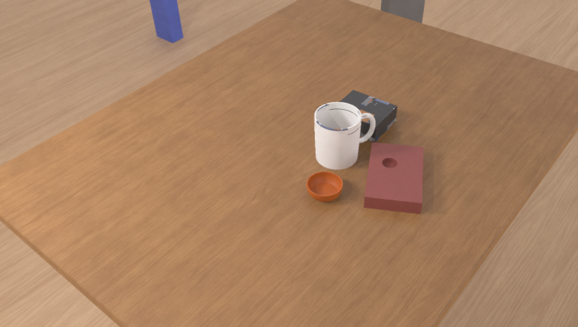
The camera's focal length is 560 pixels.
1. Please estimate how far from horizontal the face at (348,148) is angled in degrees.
88
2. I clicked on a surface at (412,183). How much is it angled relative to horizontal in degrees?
0
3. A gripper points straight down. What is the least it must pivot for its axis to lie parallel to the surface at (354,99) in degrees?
90
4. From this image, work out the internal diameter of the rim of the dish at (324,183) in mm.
62
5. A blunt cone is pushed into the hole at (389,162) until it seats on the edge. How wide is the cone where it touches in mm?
29
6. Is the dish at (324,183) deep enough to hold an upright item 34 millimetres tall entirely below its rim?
no
